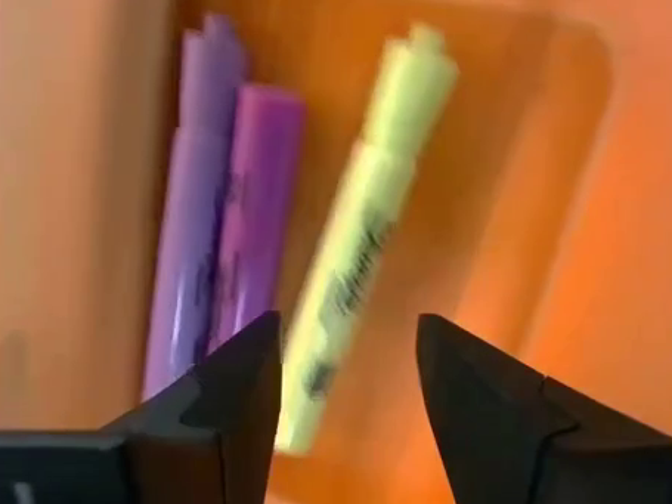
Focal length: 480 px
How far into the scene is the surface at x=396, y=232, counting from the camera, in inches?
5.4 in

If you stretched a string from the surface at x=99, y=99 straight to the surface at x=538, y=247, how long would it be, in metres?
0.116 m

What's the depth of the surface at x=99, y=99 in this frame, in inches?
4.3 in

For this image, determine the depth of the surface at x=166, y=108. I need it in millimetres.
128 mm

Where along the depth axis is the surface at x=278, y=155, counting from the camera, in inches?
4.9 in

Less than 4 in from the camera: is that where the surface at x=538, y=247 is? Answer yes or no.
no

